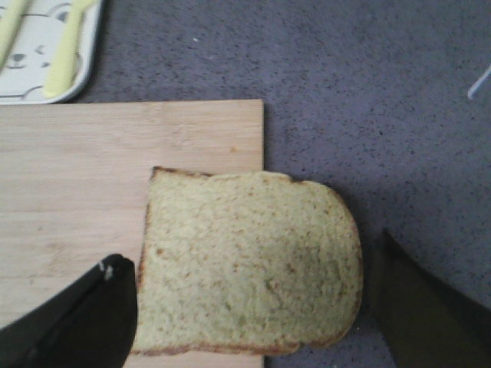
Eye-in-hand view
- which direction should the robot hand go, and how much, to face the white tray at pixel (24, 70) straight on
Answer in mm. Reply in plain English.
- I'd say 194 millimetres to the left and 40 millimetres up.
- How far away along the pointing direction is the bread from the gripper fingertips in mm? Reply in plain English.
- 111 millimetres from the fingertips.
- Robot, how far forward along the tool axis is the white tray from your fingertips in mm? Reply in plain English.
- About 242 millimetres along the axis.
